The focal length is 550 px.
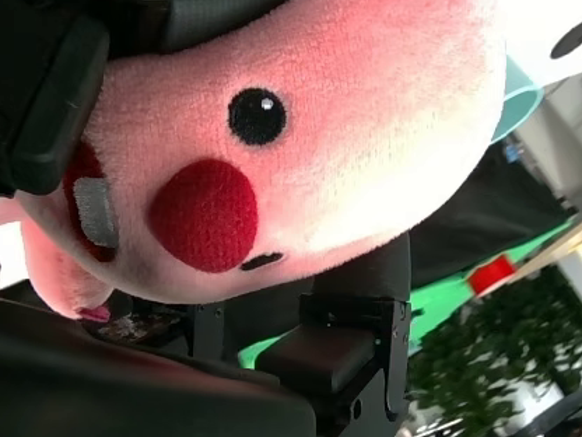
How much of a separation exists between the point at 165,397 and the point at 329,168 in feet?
0.155

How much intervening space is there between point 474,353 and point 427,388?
1.670 feet

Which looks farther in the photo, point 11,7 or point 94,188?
point 94,188

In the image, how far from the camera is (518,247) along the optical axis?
3.310ft

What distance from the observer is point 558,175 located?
2.231 meters

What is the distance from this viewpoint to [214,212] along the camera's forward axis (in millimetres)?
93

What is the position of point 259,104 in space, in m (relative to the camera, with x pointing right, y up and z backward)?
(-0.005, 0.019, -0.093)

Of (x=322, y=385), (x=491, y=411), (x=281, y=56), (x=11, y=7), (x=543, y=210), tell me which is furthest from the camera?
(x=491, y=411)

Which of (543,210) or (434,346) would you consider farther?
(434,346)

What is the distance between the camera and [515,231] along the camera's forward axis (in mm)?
1006

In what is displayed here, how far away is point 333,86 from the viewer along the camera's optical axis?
0.091 m

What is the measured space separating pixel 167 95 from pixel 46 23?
0.023 m

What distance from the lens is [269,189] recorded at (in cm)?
9.7

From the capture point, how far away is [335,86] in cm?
9.1

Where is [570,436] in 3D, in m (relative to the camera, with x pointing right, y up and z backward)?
(2.388, -1.859, -4.420)

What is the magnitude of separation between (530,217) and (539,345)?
4.071m

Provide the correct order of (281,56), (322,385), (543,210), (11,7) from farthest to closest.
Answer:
(543,210) > (322,385) > (281,56) > (11,7)

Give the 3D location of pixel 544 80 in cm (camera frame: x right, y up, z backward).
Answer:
(31.0, 16.9, -66.4)

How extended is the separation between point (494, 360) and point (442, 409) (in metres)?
0.612

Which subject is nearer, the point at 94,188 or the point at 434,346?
the point at 94,188

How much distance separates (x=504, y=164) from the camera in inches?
42.17

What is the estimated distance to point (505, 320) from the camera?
15.193 ft
